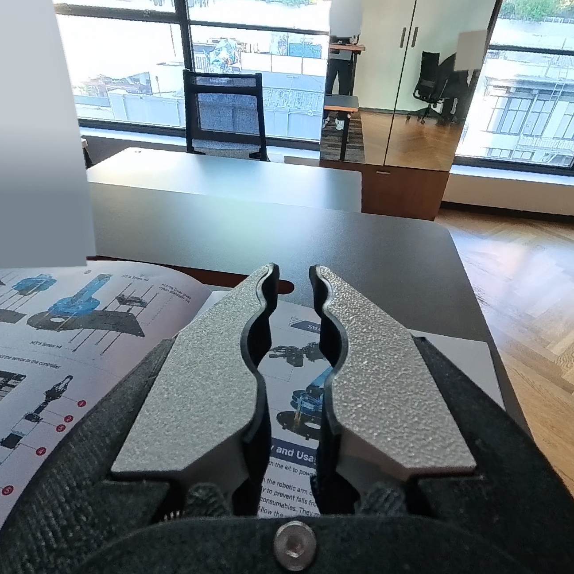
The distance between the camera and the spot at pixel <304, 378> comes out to 0.218 m.
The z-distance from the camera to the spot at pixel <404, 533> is 0.050 m.
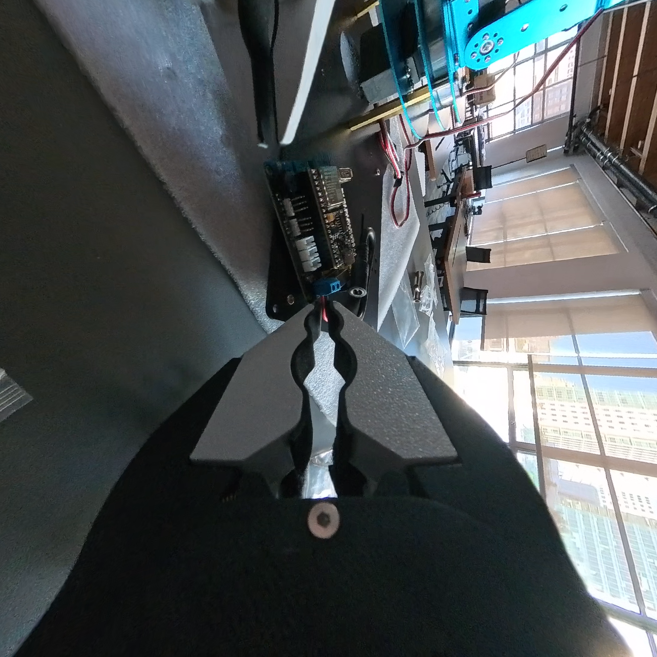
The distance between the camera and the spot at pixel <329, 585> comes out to 0.043 m.
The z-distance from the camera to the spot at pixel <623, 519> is 2.429 m.
